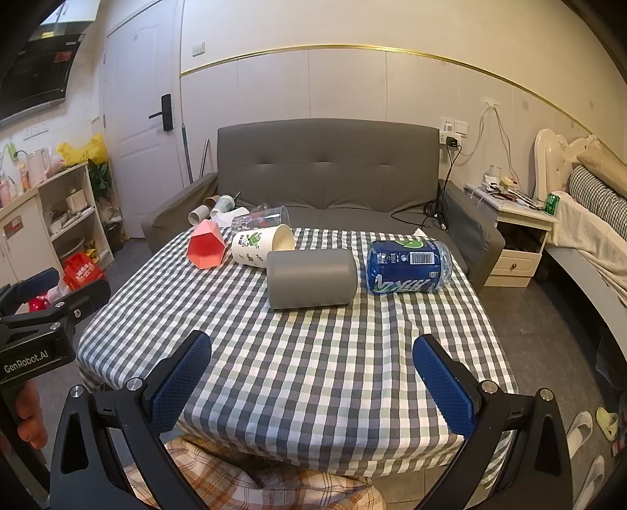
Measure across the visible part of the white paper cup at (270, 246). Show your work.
Physical span: about 10.1 cm
Edges: (232, 253), (295, 242)
Span in pixels = sqrt((295 - 232)^2 + (253 - 242)^2) = 64 px
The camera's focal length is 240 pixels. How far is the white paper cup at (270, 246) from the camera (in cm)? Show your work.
Distance from the camera = focal length * physical span / span in pixels = 240 * 10.1 / 64 = 37.9 cm
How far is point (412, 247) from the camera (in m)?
0.297
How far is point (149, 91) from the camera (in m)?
1.021
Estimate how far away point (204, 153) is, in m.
1.240
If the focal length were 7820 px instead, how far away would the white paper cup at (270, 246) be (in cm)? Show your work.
Distance from the camera = focal length * physical span / span in pixels = 7820 * 10.1 / 64 = 1234.1 cm
